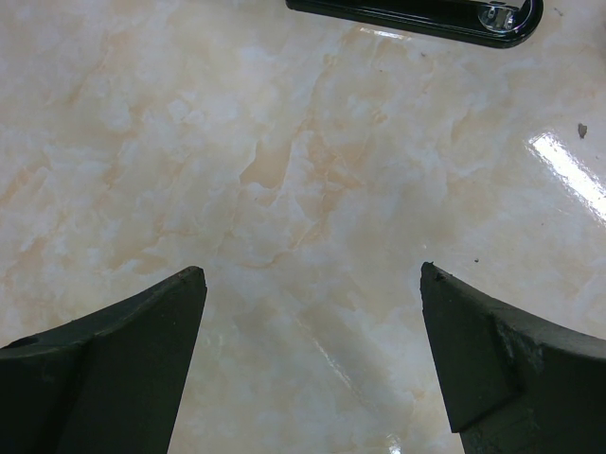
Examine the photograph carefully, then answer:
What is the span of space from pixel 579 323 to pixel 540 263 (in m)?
0.039

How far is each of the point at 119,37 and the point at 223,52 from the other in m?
0.087

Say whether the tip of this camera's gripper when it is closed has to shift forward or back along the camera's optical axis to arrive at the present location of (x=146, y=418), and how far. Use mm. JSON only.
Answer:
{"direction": "back", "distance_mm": 50}

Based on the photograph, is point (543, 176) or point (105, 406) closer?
point (105, 406)

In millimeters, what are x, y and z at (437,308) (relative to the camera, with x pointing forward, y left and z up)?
(126, -44, -28)

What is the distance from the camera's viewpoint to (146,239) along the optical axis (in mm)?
269

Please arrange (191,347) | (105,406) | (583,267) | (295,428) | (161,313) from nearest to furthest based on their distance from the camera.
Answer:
(105,406), (161,313), (191,347), (583,267), (295,428)

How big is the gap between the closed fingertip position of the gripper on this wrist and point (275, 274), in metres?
0.101

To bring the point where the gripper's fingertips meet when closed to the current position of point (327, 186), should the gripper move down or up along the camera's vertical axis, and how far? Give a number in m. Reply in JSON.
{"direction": "up", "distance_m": 0.045}

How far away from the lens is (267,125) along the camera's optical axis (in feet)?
0.814

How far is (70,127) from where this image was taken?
28.4 centimetres

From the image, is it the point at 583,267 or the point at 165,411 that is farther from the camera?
the point at 583,267

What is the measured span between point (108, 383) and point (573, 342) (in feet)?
0.320

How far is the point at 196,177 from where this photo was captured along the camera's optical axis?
0.260 metres

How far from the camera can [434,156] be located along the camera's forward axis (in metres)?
0.224

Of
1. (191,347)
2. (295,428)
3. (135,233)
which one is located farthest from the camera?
(135,233)

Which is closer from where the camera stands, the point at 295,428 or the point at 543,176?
the point at 543,176

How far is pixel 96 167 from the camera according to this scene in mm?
279

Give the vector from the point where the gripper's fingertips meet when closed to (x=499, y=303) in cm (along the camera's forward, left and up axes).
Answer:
(-4.8, -5.2, -0.2)

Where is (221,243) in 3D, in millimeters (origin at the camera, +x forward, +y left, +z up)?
(256, 60, -11)

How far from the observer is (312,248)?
0.241 m

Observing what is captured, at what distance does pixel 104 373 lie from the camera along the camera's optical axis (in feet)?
0.262

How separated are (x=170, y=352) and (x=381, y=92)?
0.629 feet

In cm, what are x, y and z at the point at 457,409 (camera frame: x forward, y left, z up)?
(10.9, -4.4, -5.4)

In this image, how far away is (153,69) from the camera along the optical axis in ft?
0.878

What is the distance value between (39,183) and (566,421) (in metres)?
0.351

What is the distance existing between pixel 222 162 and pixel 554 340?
0.223 m
